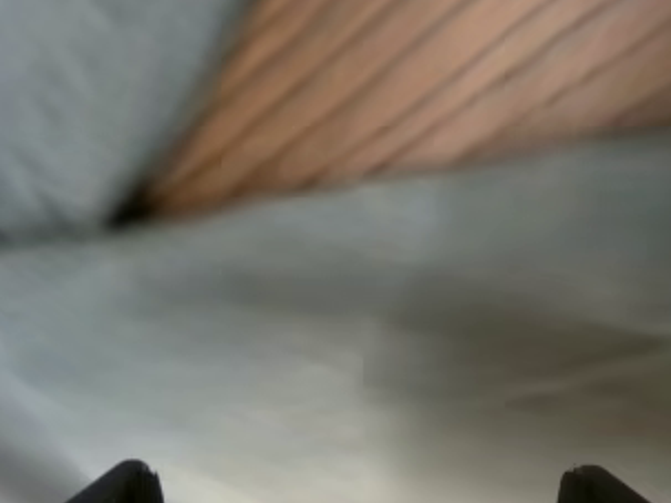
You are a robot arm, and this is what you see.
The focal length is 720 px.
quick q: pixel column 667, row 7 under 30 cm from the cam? Yes.
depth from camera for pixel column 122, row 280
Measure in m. About 0.225 m.
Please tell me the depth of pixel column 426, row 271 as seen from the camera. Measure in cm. About 18.6 cm.
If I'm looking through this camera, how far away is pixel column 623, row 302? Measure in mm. About 169 mm.
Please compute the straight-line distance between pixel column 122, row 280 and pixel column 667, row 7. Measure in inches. About 6.6 in.
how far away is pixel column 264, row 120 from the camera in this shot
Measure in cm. About 19.3 cm.
